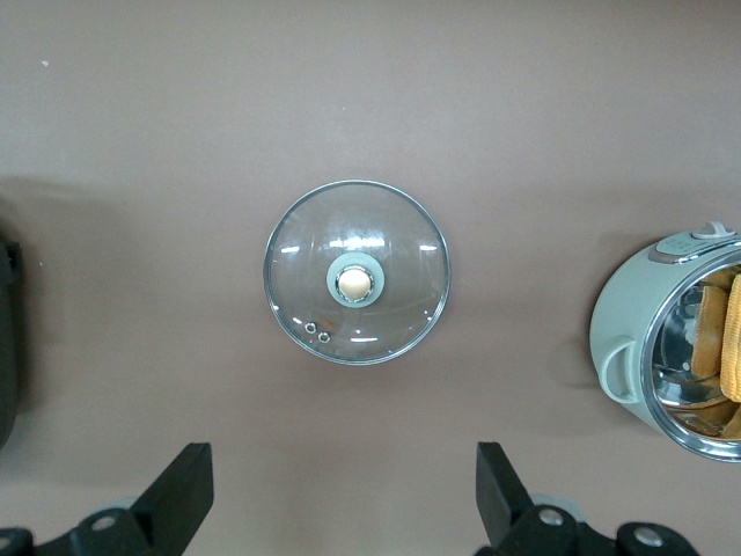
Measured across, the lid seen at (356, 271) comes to 24 centimetres.
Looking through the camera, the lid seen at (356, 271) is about 53 centimetres away.
